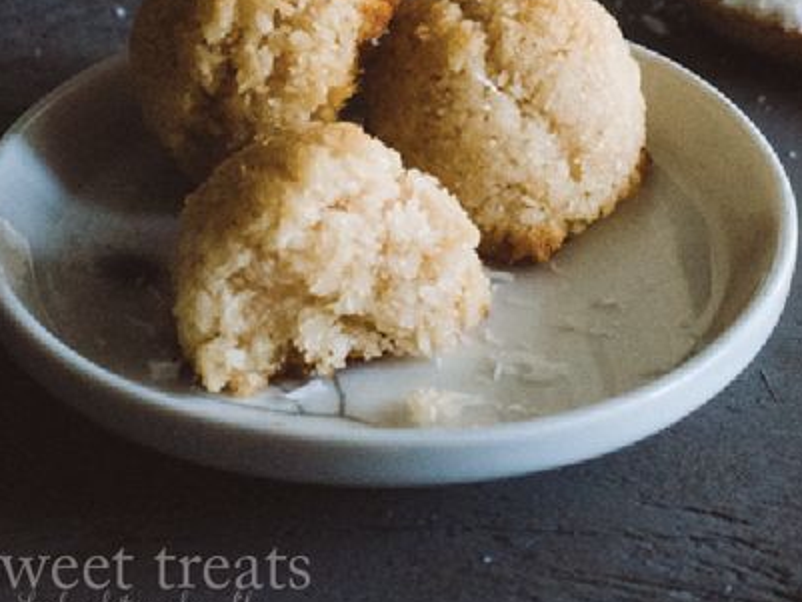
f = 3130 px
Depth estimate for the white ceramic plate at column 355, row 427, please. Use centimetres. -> About 44.1 centimetres.
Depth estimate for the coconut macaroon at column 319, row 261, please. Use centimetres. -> About 45.5 centimetres.
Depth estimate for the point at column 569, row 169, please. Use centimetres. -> About 49.2 centimetres.
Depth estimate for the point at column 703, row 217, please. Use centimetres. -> About 50.2 centimetres.
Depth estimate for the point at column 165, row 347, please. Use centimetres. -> About 46.8 centimetres.
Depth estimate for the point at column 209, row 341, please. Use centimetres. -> About 45.4 centimetres.
